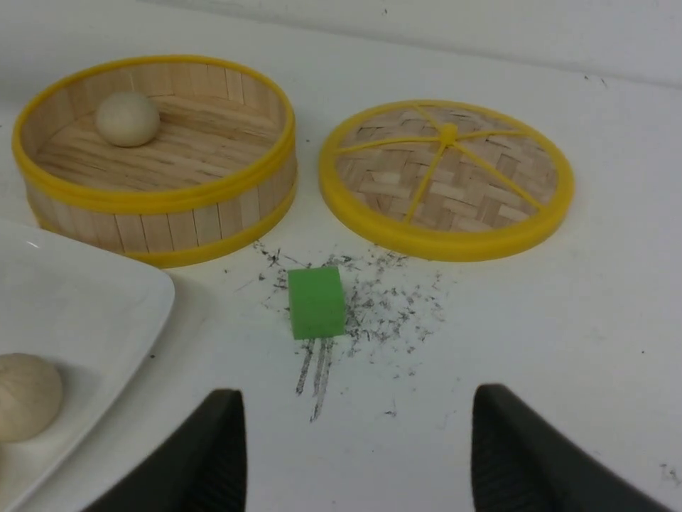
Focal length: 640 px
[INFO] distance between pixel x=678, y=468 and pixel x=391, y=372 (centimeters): 17
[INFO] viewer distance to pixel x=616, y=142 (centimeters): 64
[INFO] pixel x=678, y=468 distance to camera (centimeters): 37
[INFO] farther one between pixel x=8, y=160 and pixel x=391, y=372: pixel x=8, y=160
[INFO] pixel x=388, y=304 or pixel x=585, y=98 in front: pixel x=388, y=304
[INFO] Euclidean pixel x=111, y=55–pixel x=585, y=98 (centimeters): 53
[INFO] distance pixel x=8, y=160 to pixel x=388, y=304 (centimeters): 38
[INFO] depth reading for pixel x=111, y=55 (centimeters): 75
